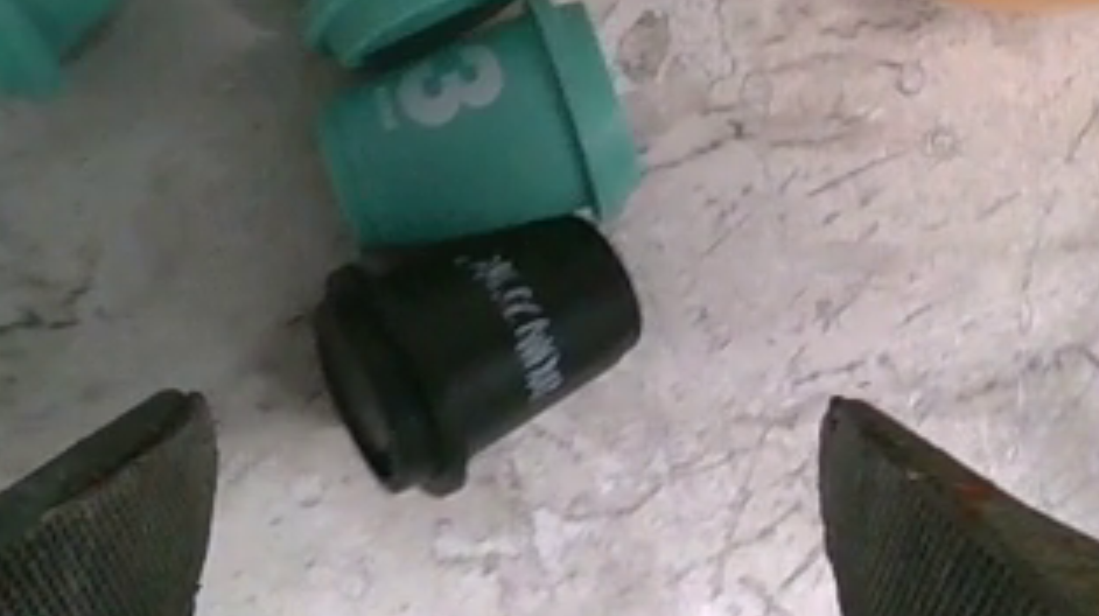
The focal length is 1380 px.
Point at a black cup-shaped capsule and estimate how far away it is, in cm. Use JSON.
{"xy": [463, 341], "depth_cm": 19.1}
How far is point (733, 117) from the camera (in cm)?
23.1
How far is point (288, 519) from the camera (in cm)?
21.6
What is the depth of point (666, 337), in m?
0.229
